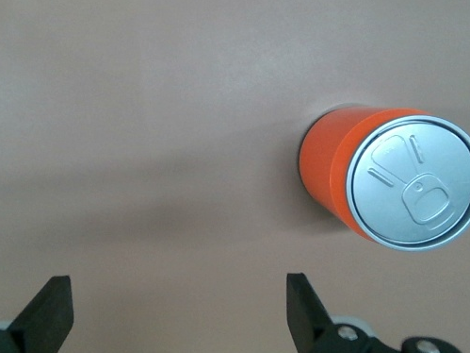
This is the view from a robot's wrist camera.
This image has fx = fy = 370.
How far away along the pointing direction is the orange can at (370, 174) from the gripper fingertips? Measure in inches. 10.5 in
lateral delta fingertips to the orange can at (370, 174)
Measure in inches. right by 8.3 in
